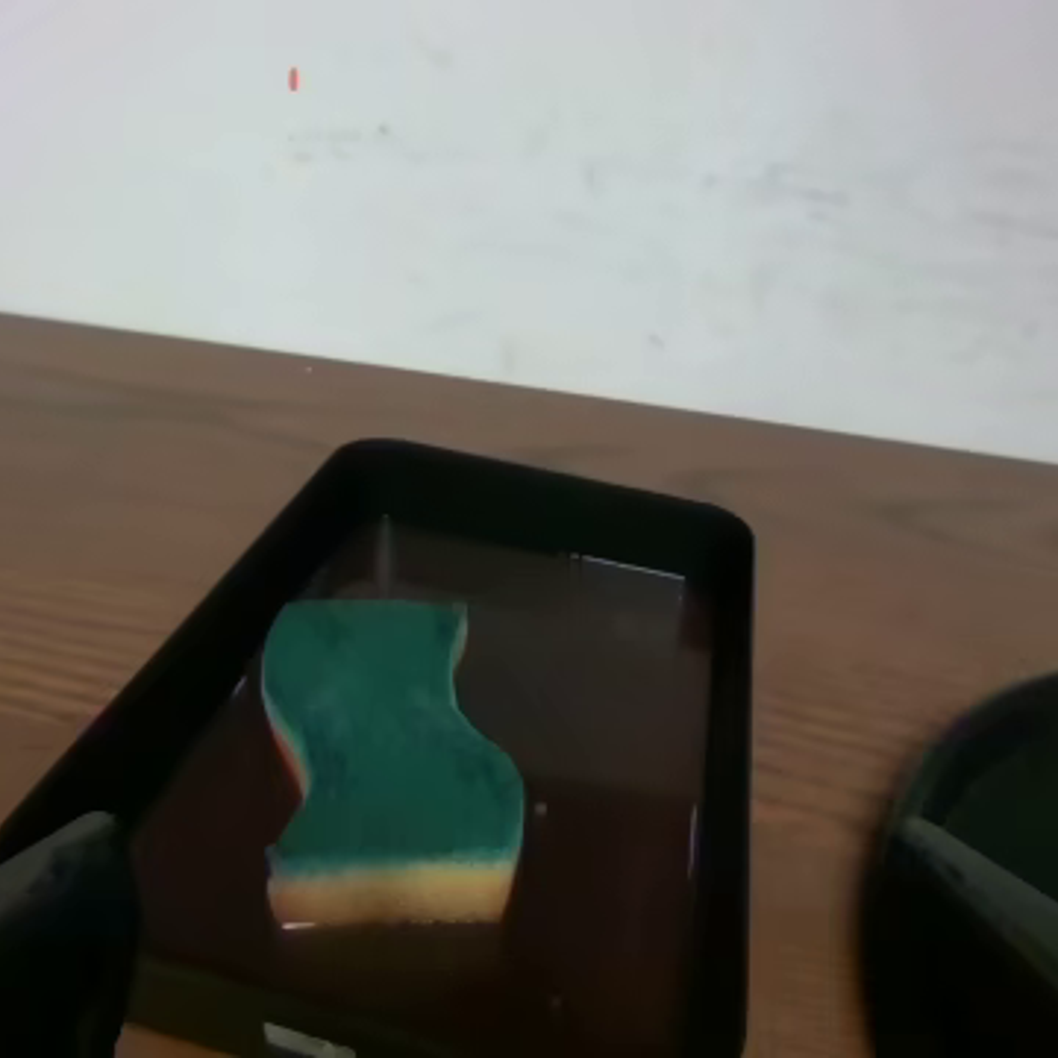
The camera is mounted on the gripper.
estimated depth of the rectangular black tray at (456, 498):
44.6 cm.
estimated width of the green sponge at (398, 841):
6.5 cm.
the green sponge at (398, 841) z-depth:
26.1 cm.
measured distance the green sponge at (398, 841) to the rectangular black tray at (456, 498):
21.0 cm.
